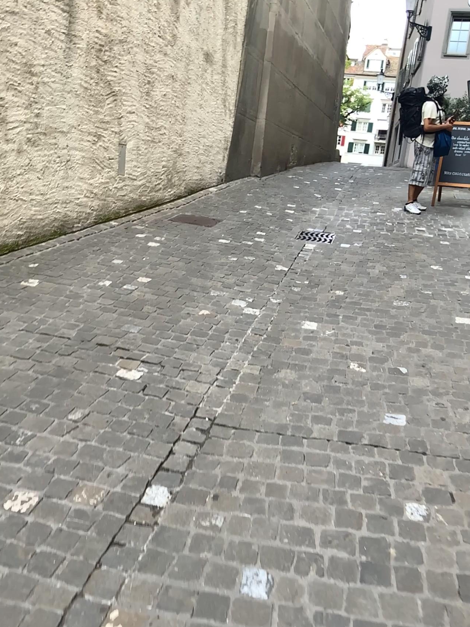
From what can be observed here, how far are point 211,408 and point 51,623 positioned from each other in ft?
4.08

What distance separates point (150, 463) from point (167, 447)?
0.13 metres

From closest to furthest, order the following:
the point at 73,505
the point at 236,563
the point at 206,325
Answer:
the point at 236,563 < the point at 73,505 < the point at 206,325

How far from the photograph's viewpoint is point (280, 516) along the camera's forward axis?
199cm

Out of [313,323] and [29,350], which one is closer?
[29,350]

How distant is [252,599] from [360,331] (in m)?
2.22

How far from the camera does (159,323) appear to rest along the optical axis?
353cm

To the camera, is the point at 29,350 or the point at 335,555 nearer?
the point at 335,555

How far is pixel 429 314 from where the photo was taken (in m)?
3.97

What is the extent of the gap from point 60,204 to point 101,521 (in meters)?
3.51

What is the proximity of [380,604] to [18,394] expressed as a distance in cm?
172

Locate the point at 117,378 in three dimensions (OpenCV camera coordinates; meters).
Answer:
(-0.56, 0.31, 2.84)

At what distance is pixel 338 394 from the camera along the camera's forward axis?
9.40 feet

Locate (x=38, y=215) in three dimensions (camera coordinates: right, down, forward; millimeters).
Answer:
(-1544, -768, 4643)

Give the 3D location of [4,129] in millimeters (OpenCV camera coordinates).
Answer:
(-1615, -1287, 4160)

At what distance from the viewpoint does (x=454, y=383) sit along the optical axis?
302 centimetres

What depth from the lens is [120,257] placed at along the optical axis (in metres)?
4.68

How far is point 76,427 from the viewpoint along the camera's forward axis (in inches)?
94.7

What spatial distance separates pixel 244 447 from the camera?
2.40 meters

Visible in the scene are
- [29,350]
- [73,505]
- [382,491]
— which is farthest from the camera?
[29,350]

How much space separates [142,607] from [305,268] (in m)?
3.56

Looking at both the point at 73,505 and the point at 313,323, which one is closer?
the point at 73,505

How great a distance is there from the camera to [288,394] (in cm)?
285
